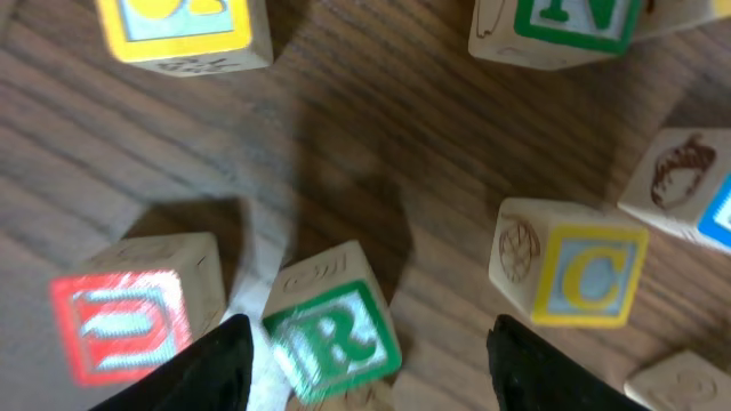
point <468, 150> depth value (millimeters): 120
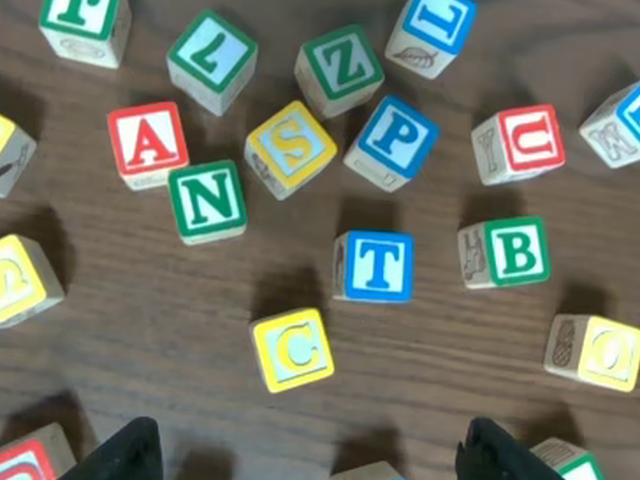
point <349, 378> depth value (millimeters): 276
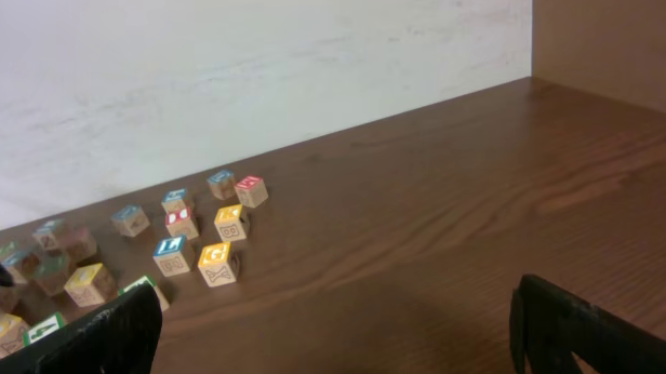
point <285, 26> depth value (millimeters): 535
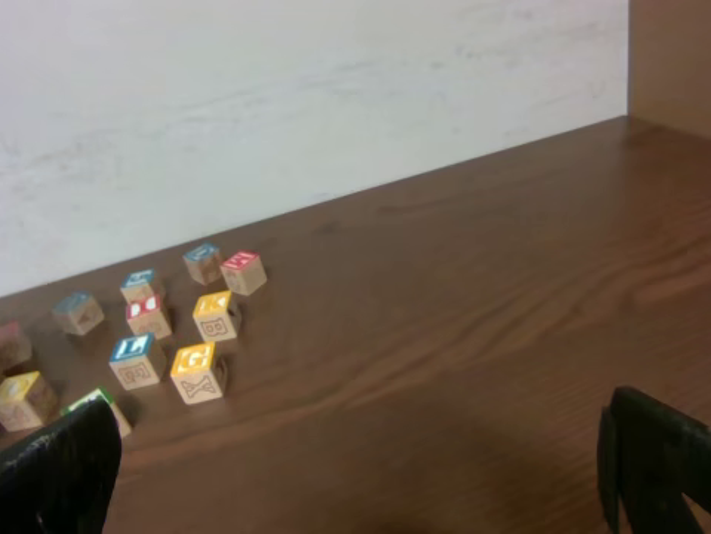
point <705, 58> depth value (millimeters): 540
